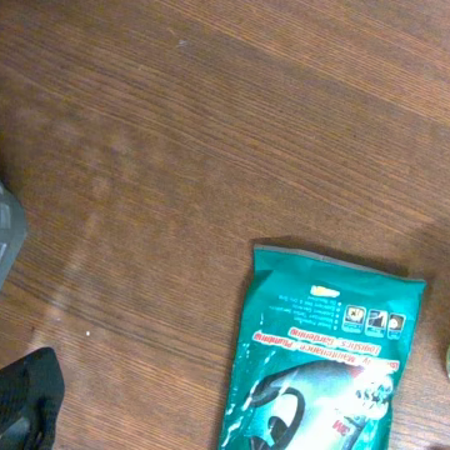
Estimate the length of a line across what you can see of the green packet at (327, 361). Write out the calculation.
True size ≈ 12.9 cm
Opposite edges: (237, 345), (400, 375)
Size in pixels = √((400 - 237)² + (375 - 345)²) = 166 px
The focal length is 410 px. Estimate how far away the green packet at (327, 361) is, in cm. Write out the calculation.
Distance from the camera = focal length × true size / size in pixels = 410 × 12.9 / 166 = 31.9 cm
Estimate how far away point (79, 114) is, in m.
0.345
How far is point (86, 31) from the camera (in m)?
0.352
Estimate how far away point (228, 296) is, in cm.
33.6
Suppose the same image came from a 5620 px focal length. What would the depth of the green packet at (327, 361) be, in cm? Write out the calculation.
Distance from the camera = focal length × true size / size in pixels = 5620 × 12.9 / 166 = 436.7 cm
